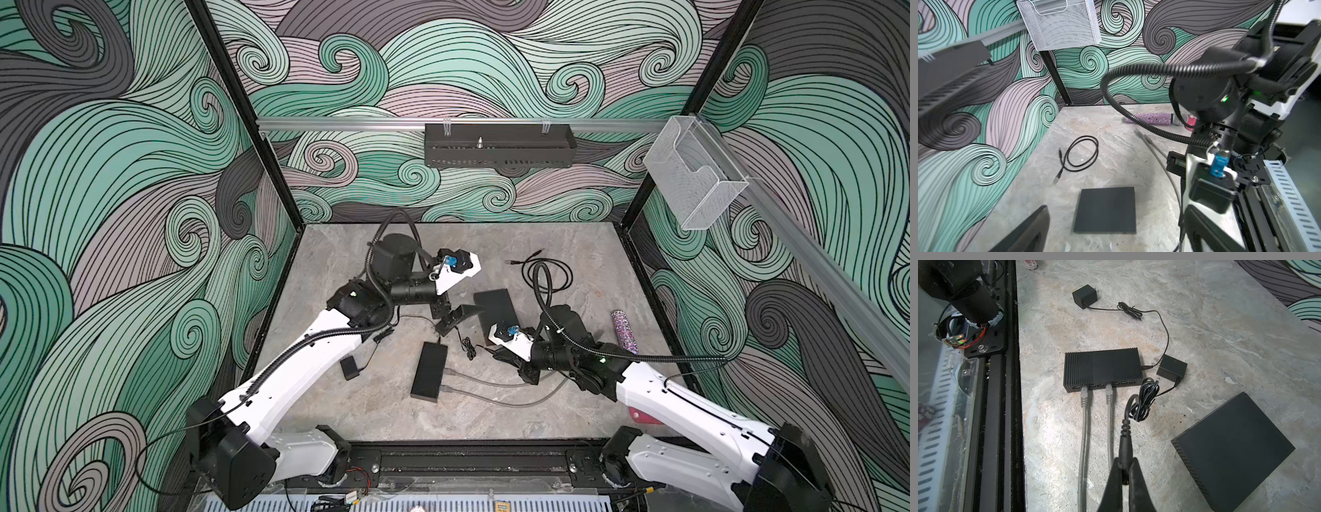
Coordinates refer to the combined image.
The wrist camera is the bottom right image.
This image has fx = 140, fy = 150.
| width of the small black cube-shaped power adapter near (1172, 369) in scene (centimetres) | 4.8 |
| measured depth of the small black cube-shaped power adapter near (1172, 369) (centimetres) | 26.6 |
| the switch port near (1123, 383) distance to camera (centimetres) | 26.6 |
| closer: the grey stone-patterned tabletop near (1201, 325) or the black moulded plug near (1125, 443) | black moulded plug |
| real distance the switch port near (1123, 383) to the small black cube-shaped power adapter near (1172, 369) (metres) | 0.095 |
